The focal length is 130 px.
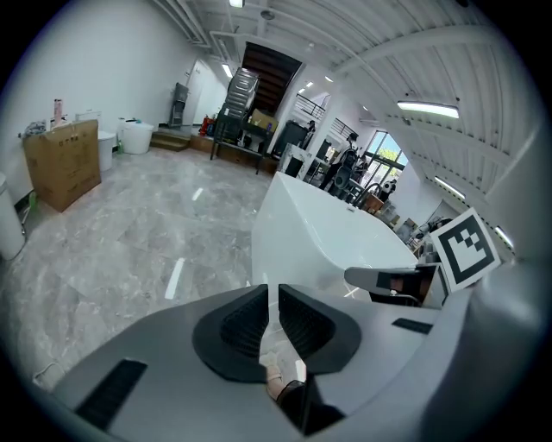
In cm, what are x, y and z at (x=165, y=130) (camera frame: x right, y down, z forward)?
(-237.7, -198.1, 201.8)

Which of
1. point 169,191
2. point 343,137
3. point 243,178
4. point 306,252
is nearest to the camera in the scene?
point 306,252

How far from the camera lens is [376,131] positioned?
5554 millimetres

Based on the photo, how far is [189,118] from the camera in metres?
3.08

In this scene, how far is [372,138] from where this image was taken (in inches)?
226.92

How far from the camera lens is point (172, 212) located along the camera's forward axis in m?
0.90

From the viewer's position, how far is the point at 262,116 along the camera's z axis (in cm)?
222.3

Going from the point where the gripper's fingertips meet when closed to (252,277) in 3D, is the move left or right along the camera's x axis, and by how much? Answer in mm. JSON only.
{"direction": "left", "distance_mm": 141}

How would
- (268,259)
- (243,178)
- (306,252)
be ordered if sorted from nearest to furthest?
(306,252)
(268,259)
(243,178)

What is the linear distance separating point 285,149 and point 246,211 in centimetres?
200.2

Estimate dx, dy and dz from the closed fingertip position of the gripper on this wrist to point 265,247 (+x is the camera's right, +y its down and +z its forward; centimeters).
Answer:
(-5.2, 9.4, 59.3)

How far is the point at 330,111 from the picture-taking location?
2208 mm

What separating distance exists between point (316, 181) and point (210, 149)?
2.65 m

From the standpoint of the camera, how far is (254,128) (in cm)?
192.6

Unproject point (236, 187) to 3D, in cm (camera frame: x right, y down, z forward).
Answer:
(-48.1, -43.3, 165.3)

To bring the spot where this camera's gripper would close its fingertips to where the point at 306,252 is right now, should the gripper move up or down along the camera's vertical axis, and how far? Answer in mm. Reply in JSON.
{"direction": "down", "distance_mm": 39}

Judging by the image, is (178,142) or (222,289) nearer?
(222,289)

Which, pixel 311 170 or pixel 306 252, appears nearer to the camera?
pixel 306 252

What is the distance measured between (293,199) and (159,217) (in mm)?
979

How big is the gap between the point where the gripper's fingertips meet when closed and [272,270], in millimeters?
473

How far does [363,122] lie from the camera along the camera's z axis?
5.73m

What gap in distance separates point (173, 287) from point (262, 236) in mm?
572

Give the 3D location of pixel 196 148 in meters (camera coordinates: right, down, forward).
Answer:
(-1.643, -1.552, 2.332)

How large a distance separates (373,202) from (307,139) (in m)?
3.46

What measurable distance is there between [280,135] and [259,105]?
1.75 metres

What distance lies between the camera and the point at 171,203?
3.149ft

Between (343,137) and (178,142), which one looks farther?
(343,137)
